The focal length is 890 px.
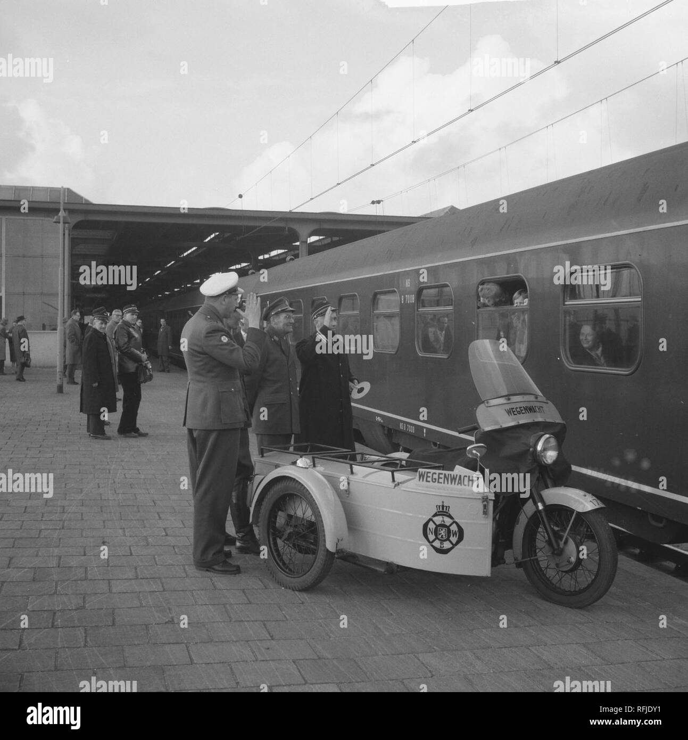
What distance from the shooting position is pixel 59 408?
669 inches

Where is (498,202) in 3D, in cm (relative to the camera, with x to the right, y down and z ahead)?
(155, -168, 891)

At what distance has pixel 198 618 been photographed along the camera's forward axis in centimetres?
477

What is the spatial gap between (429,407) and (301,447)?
3.61 metres

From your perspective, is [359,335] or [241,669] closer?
[241,669]

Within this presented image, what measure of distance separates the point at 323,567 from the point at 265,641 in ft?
2.63

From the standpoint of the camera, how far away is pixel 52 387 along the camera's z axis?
2247cm

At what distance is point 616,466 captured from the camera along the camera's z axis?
6527 millimetres

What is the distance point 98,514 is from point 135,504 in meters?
0.51

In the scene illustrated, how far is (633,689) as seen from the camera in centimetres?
396

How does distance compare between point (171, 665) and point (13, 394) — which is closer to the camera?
point (171, 665)

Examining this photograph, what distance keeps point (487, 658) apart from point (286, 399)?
2712 millimetres

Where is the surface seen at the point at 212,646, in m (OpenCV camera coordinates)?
(-0.64, 1.35, 4.36)

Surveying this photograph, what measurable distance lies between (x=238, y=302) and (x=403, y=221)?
94.6 ft

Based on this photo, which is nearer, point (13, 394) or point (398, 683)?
point (398, 683)

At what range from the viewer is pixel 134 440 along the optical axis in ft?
40.8

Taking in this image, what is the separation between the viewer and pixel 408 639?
179 inches

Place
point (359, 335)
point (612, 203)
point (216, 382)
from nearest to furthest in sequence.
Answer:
point (216, 382) → point (612, 203) → point (359, 335)

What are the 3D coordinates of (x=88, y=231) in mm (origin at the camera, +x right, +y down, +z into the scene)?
(-10988, -5940, 38312)

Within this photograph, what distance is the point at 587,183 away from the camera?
24.3 feet

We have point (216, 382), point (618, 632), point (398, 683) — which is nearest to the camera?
point (398, 683)

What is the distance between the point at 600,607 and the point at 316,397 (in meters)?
2.69

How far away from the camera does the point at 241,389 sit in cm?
583
